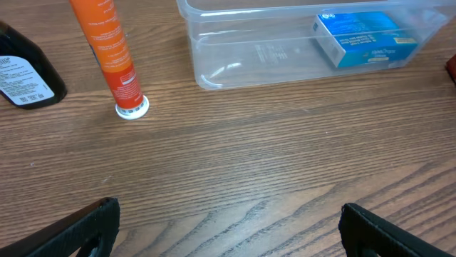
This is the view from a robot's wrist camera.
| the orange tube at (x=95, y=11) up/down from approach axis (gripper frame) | 7.5cm up |
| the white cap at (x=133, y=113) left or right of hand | Left |
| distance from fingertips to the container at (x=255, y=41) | 17.3cm |
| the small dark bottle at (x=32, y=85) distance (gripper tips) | 24.2cm |
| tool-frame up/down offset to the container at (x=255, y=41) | 5.0cm up |
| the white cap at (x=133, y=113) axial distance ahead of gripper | 15.0cm |
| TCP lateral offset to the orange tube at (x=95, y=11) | 8.9cm left |
